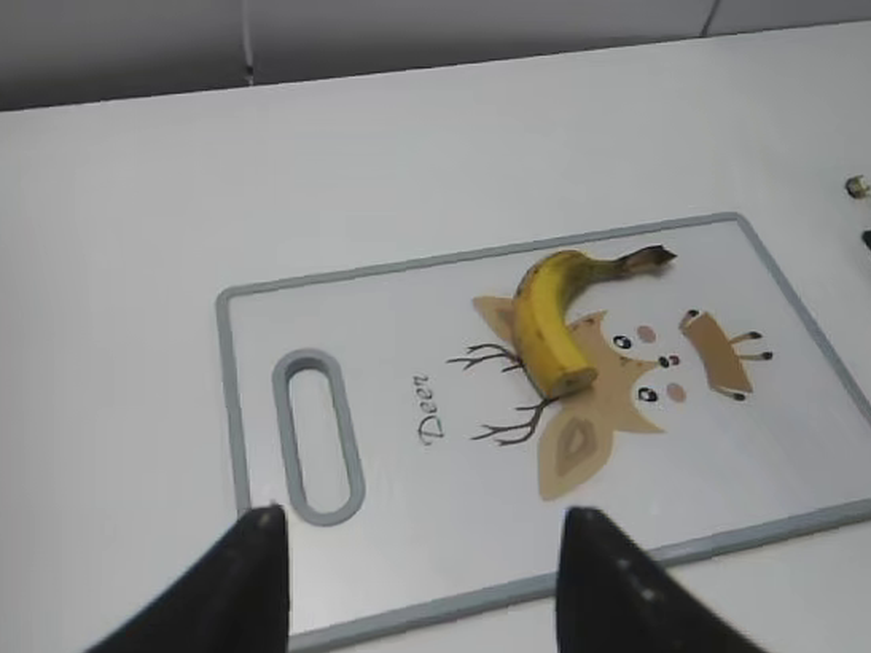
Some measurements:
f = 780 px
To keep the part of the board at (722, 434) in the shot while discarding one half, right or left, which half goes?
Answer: Left.
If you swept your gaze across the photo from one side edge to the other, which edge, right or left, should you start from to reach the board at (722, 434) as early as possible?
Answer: Right.
